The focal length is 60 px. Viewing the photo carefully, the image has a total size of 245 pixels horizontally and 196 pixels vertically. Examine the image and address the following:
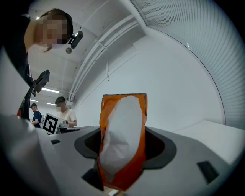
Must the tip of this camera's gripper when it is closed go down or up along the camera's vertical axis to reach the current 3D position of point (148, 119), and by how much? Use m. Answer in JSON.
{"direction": "down", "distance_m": 0.265}

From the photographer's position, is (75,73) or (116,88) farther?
(75,73)

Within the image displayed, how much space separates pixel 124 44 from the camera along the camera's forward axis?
1.504 metres

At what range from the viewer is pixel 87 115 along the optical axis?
204.8cm

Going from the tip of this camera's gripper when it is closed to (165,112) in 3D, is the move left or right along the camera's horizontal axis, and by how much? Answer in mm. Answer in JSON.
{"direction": "right", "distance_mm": 574}

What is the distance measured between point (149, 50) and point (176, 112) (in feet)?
4.116

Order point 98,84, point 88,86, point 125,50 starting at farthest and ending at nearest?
point 88,86 → point 98,84 → point 125,50

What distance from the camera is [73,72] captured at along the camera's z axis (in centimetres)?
270.7

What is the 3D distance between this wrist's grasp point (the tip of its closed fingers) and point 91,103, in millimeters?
2189

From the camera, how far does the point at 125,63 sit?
1.280m

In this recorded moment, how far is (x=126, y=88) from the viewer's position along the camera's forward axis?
1132 millimetres

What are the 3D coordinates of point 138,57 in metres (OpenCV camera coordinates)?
(0.325, -0.893, 1.090)

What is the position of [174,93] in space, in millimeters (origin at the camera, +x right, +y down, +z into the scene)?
(683, -70, 635)

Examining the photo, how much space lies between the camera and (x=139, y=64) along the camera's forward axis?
1.046 m

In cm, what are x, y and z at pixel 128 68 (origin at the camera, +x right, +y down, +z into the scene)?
(10.9, -67.2, 120.1)

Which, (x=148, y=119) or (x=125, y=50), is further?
(x=125, y=50)

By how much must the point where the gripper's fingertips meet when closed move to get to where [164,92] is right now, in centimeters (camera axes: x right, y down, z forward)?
(57.9, -13.2, 61.1)

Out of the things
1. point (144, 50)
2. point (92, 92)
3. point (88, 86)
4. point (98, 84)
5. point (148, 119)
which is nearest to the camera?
point (148, 119)

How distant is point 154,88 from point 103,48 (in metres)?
1.680

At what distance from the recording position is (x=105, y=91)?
5.023ft

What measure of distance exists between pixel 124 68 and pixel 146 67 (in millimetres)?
506

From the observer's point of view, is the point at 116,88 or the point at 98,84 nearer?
the point at 116,88

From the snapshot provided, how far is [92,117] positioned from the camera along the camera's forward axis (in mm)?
1776

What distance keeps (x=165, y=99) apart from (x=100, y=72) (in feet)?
7.294

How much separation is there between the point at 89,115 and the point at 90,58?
6.501ft

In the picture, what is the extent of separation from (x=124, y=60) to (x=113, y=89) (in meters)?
0.818

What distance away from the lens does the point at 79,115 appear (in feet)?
9.291
